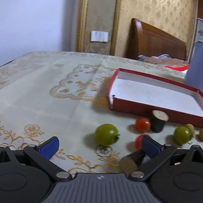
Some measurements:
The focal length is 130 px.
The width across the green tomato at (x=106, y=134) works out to 3.5cm.
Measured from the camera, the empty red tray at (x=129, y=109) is 24.7cm away.
